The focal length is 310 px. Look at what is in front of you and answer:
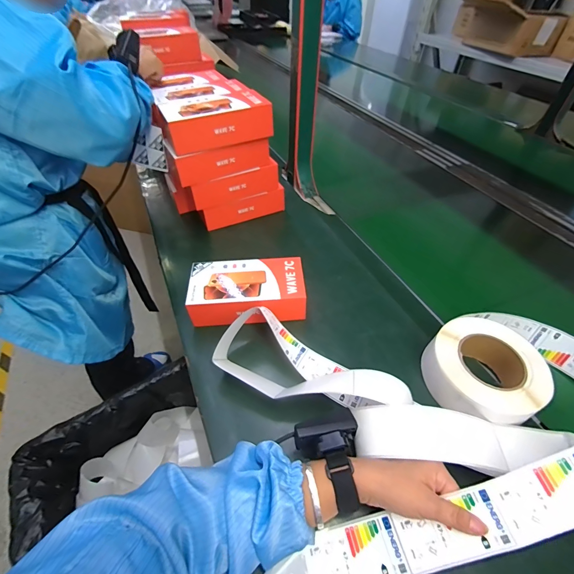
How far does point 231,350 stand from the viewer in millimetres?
481

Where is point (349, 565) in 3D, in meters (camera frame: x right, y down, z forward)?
(0.062, 0.277, 0.313)

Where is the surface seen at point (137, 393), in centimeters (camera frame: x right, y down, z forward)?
(-27.7, 19.7, 58.3)

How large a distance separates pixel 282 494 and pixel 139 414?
421 mm

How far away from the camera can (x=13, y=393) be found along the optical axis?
1.145 m

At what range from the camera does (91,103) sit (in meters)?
0.412

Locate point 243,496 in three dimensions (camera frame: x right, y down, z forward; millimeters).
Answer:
(-40, 194, 292)

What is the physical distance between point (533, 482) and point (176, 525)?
32.9 cm

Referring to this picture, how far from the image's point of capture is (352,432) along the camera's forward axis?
34.6 cm

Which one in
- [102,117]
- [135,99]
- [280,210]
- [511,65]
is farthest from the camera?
[511,65]

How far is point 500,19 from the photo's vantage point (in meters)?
1.814

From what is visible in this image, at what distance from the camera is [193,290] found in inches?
19.08

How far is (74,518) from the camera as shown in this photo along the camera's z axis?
0.260 metres

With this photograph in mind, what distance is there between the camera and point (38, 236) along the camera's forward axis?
551 millimetres

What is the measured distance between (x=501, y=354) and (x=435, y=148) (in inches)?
30.02

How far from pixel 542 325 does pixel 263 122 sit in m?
0.551

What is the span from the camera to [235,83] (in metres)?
0.629

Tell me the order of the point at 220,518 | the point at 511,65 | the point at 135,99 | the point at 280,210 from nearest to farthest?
1. the point at 220,518
2. the point at 135,99
3. the point at 280,210
4. the point at 511,65

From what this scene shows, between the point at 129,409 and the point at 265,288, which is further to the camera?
the point at 129,409

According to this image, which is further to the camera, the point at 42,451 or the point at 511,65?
the point at 511,65

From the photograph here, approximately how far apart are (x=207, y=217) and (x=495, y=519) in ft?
2.052

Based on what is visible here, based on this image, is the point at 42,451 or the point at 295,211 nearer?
the point at 42,451

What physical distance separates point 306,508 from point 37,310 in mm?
603
